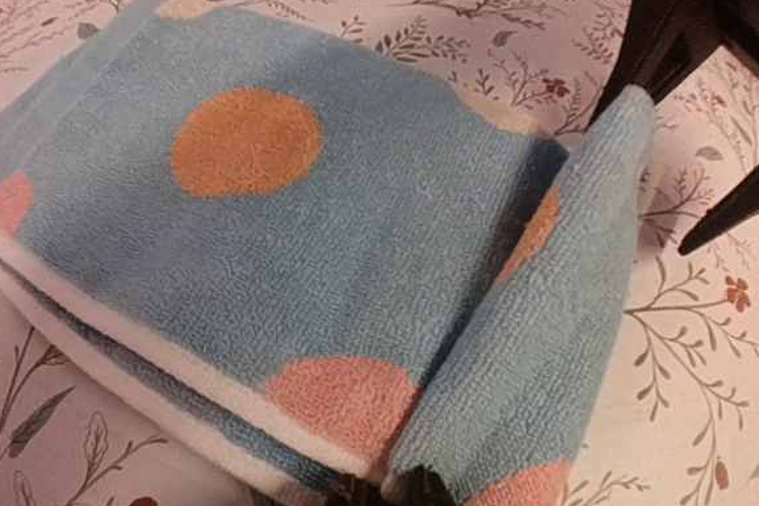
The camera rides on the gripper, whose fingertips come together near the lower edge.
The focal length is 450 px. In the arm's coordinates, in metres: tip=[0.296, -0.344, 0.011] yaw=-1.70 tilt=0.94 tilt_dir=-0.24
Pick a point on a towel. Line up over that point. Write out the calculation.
Towel: pixel (326, 259)
Spot straight below the gripper: (389, 489)
Gap right in the picture ≈ -0.017 m
Gap up in the picture ≈ 0.054 m
Picture right, in the arm's axes = (cos(yaw), sin(yaw)) = (cos(-1.70), sin(-1.70)) = (-0.129, -0.992)
Picture up, in the arm's axes = (-sin(yaw), cos(yaw)) = (0.992, -0.129)
Move = gap right · picture right + gap up · picture up = -0.017 · (-0.129, -0.992) + 0.054 · (0.992, -0.129) = (0.056, 0.010) m
New position = tip + move = (0.296, -0.344) + (0.056, 0.010) = (0.352, -0.334) m
Length of the move = √(0.056² + 0.010²) = 0.057 m
Lined up to begin with (within 0.02 m)? 0.057 ≥ 0.02, so no
